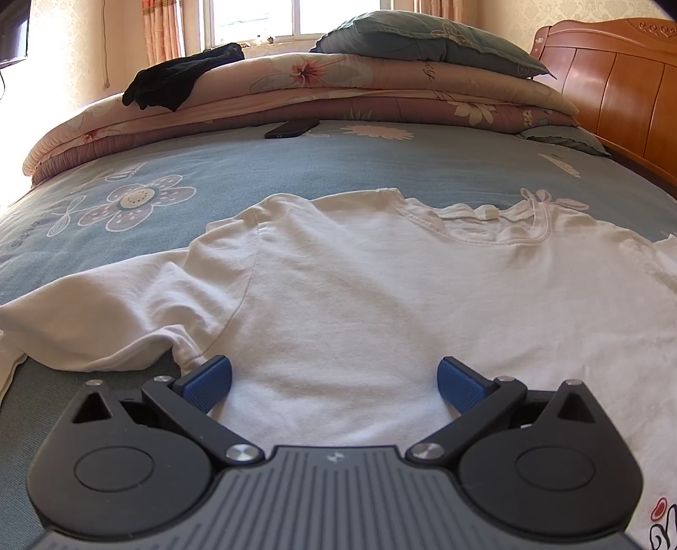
closer: the dark garment near (182, 78) or the bed near (254, 169)	bed
the quilts near (339, 93) observed depth (cm)	70.7
farther from viewpoint point (440, 422) vs the phone near (292, 128)	phone near (292, 128)
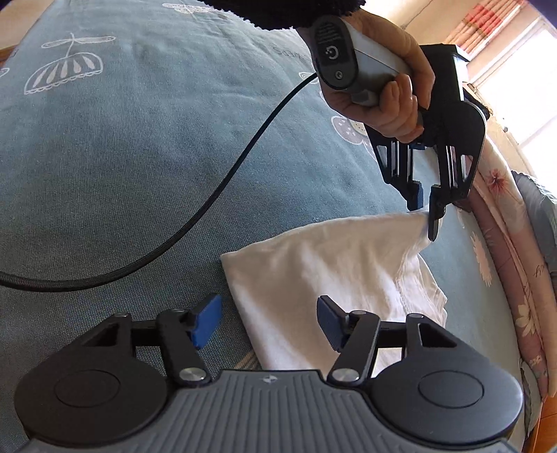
closer: point (462, 183) or point (122, 46)	point (462, 183)
point (391, 344) observed depth (cm)	8.5
farther from viewpoint point (277, 145) vs point (304, 238)	point (277, 145)
